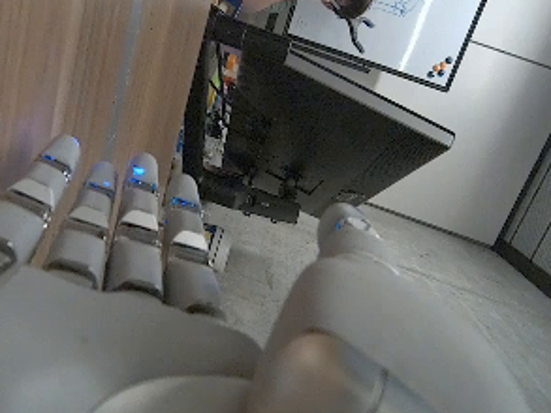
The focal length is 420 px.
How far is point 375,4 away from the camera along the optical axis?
6.145 ft

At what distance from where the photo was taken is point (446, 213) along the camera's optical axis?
8.070 feet

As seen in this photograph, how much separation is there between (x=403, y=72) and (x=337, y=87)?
4.667ft

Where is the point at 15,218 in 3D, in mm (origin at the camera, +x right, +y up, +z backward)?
(-64, -3, -94)

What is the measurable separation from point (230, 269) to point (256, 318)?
20.9 cm

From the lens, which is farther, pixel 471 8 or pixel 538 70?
pixel 538 70

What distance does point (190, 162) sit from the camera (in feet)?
2.12

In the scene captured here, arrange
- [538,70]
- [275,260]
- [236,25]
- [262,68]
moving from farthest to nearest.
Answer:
[538,70]
[275,260]
[262,68]
[236,25]

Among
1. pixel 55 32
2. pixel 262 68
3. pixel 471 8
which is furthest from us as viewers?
pixel 471 8

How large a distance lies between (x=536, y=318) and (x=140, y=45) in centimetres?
187.4

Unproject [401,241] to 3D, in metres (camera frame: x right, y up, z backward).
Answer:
(0.568, -0.147, -2.030)

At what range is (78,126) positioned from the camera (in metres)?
0.23

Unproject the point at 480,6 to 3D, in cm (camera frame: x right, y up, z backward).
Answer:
(85.9, 79.4, -189.2)

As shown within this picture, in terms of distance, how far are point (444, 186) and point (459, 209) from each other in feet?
0.49

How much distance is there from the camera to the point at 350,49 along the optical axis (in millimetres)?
1937

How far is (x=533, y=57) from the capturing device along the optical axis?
2195 mm

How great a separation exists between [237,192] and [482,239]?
2.18 meters

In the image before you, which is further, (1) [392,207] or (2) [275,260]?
(1) [392,207]

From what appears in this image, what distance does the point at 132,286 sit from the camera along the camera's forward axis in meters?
0.10

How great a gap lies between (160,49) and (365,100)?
16.59 inches

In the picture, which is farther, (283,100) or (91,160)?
(283,100)

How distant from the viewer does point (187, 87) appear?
0.49 metres

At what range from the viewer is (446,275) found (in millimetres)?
1804
